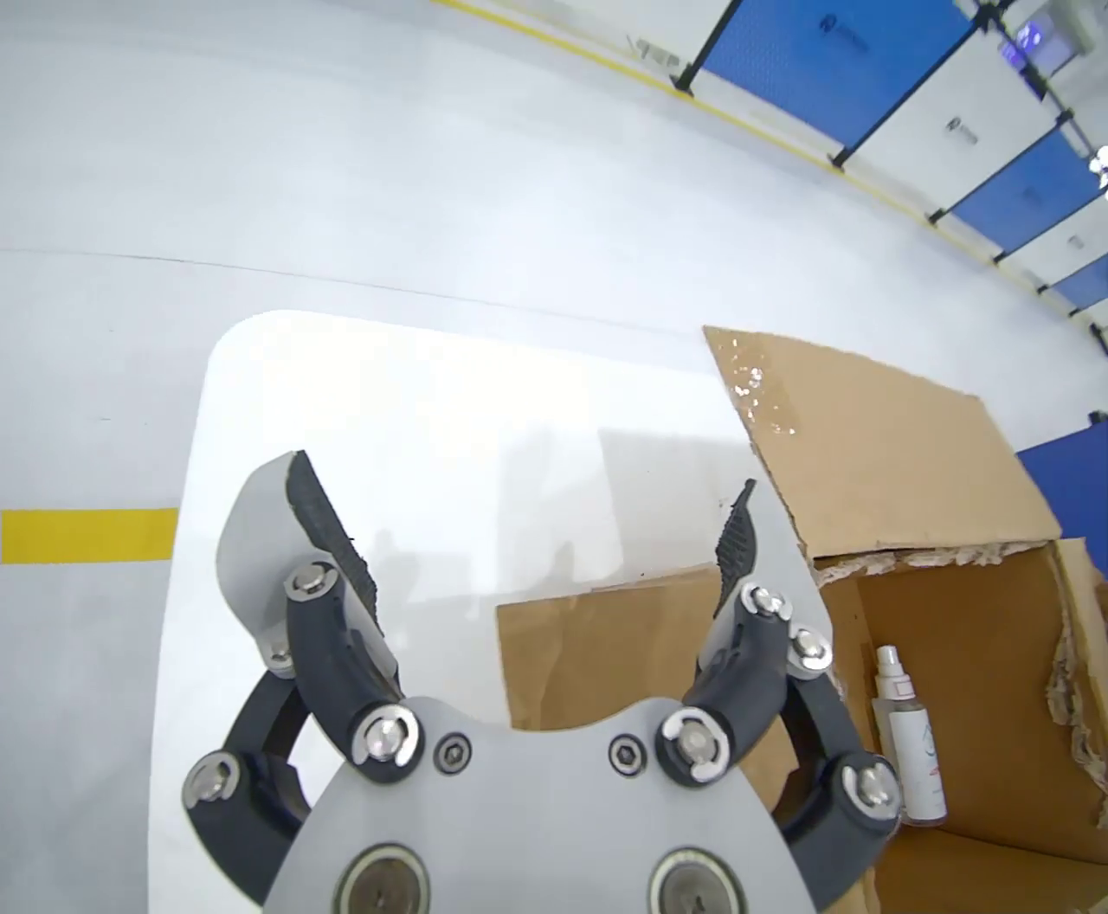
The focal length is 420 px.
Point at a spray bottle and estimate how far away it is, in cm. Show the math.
Location: (904, 735)
Edges: (884, 645), (928, 825)
Apparent size = sqrt((928 - 884)^2 + (825 - 645)^2) = 185 px
Real size: about 14.3 cm
Distance from the camera = focal length * real size / apparent size = 420 * 14.3 / 185 = 32.5 cm
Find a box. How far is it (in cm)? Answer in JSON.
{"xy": [883, 448], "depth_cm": 19.9}
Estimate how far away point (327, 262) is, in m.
1.052
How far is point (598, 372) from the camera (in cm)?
36.9
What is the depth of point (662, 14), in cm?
193.9
